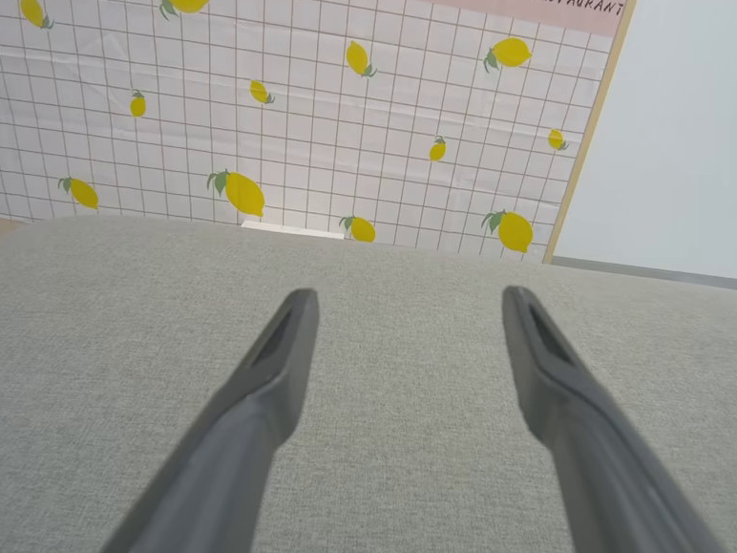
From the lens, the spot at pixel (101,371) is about 28.6 centimeters away.
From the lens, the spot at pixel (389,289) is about 40.1 centimeters away.
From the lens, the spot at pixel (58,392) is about 27.0 centimeters away.
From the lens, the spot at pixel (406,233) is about 100.9 centimeters away.
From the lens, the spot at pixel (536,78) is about 85.7 centimeters away.
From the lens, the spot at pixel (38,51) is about 85.7 centimeters away.
